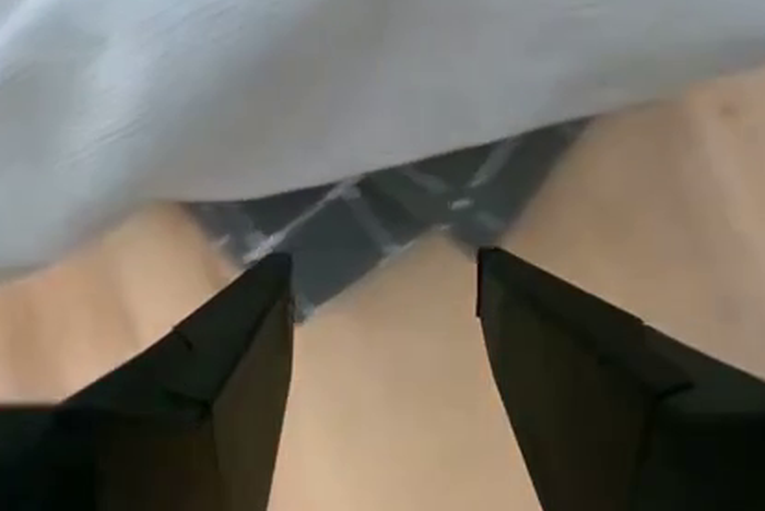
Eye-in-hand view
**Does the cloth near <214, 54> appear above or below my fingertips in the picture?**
above

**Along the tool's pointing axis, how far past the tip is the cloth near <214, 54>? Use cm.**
1.8

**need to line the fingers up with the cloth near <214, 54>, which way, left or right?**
left

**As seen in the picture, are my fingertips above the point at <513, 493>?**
yes

